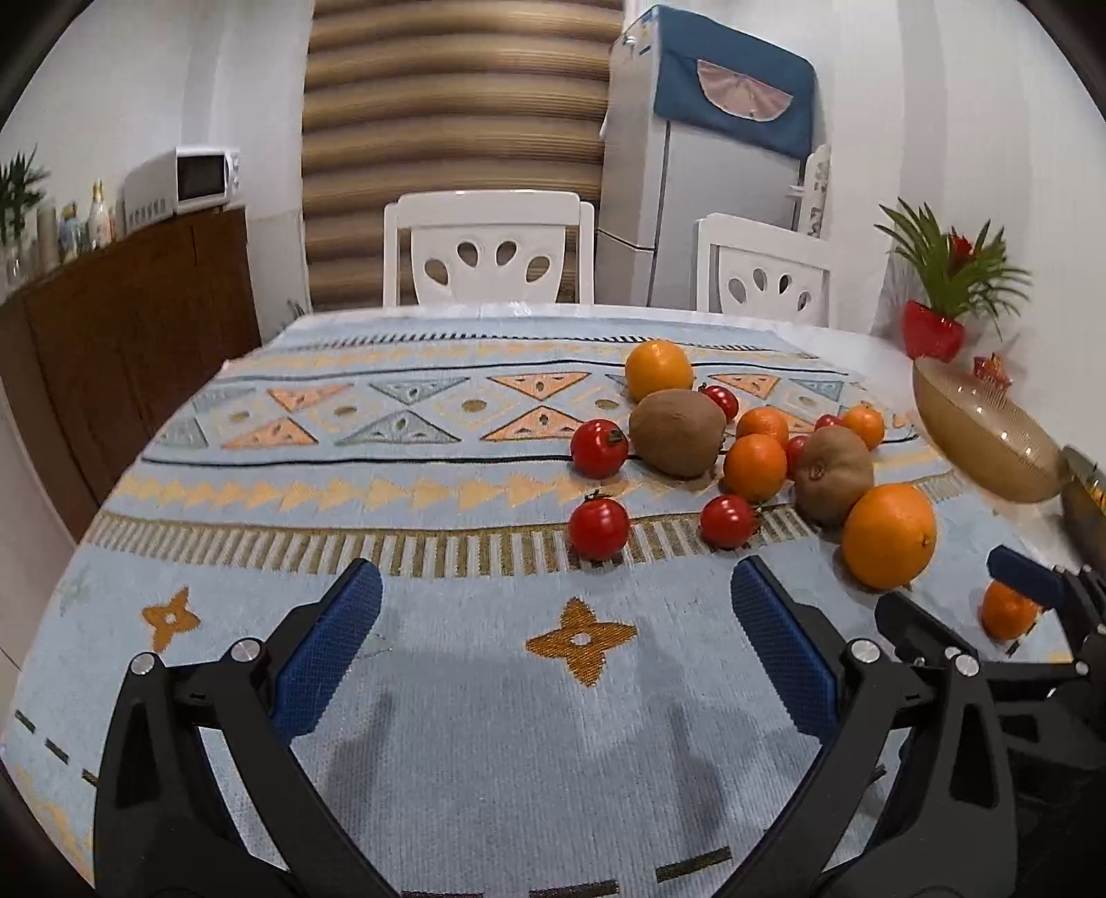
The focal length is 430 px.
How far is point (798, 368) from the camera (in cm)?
41.8
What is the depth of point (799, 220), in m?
0.826
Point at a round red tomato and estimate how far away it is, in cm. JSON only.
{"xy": [596, 535], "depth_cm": 18.9}
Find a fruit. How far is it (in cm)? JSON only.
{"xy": [658, 362], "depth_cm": 30.9}
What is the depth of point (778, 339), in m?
0.543
